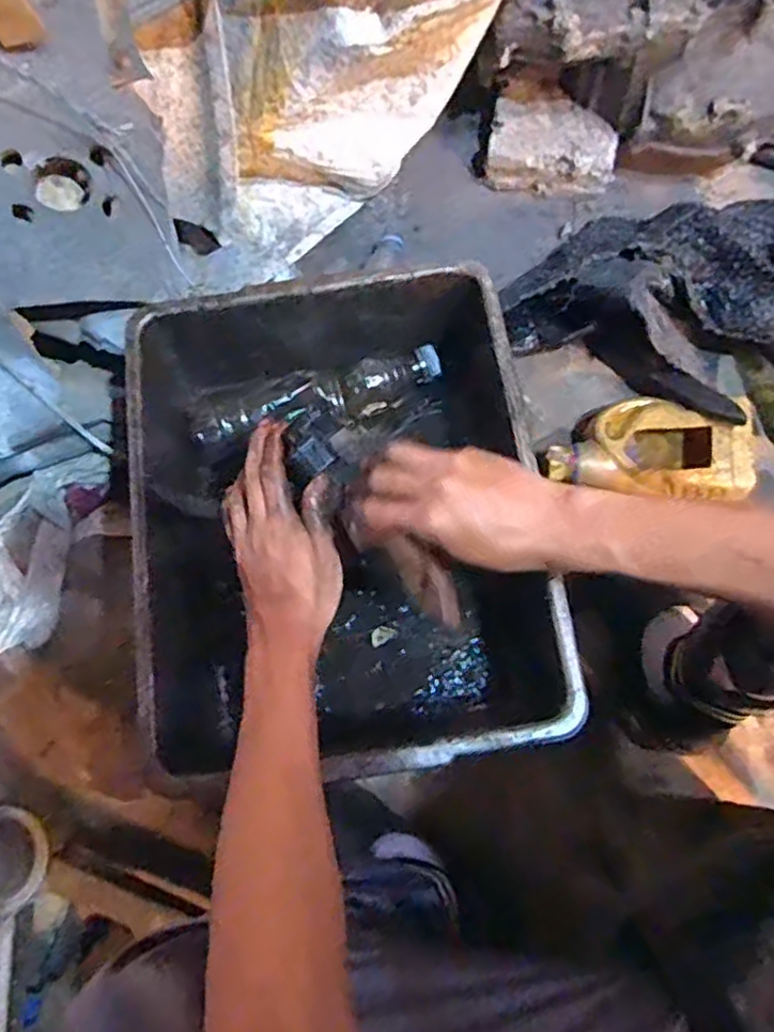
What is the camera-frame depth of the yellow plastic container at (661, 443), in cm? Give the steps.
Edges: (538, 455), (757, 455)
Actual size parallel to the image plane ≈ 25.5 cm
Size in pixels = 757 - 538 = 219 px
Focal length ≈ 700 px
Depth = focal length · actual size / size in pixels = 700 · 25.5 / 219 = 81.5 cm
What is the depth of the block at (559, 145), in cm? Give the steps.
Edges: (487, 145), (618, 145)
Actual size parallel to the image plane ≈ 17.4 cm
Size in pixels = 618 - 487 = 131 px
Depth = focal length · actual size / size in pixels = 700 · 17.4 / 131 = 93.0 cm
